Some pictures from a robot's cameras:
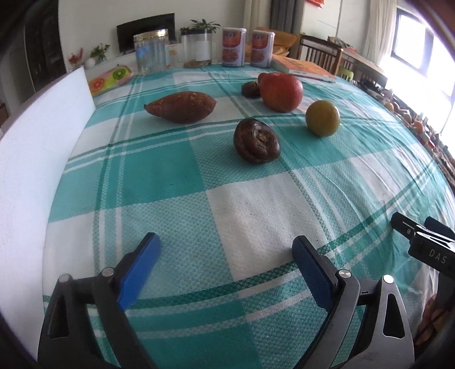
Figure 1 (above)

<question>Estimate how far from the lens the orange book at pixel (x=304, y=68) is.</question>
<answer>15.8 inches</answer>
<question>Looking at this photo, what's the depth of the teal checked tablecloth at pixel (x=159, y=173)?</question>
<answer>6.0 inches</answer>
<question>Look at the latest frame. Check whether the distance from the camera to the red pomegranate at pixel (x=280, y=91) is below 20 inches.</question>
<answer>yes</answer>
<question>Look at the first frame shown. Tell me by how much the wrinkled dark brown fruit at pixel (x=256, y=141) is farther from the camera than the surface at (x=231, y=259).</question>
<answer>1.5 inches</answer>
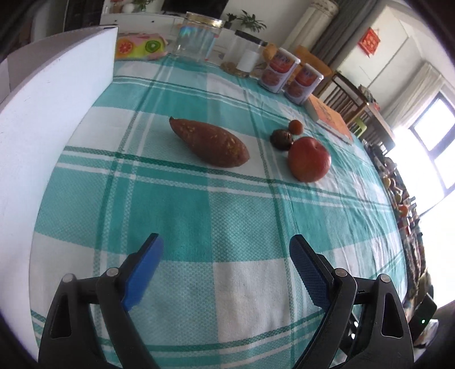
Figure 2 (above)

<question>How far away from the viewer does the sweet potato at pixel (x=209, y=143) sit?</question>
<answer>6.7 inches</answer>
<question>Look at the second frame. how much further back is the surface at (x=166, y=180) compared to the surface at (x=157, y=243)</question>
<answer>2.3 inches</answer>
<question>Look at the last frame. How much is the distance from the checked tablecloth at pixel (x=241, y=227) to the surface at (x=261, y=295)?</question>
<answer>2.8 inches</answer>
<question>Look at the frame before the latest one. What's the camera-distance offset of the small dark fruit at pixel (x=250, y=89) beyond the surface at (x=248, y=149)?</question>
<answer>4.1 inches</answer>
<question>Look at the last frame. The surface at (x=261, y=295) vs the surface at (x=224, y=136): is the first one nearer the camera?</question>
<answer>yes</answer>
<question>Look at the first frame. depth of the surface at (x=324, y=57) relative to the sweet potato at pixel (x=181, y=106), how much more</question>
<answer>48.4 inches</answer>
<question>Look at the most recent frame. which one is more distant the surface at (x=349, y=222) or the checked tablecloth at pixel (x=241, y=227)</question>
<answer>the surface at (x=349, y=222)</answer>
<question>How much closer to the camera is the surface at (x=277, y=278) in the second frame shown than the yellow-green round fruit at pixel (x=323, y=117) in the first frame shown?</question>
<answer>0.9 inches</answer>
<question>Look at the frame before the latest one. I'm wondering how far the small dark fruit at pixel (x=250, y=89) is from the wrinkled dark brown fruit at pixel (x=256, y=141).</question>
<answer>6.2 inches</answer>
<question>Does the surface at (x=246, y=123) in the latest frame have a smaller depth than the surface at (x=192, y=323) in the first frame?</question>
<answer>no</answer>
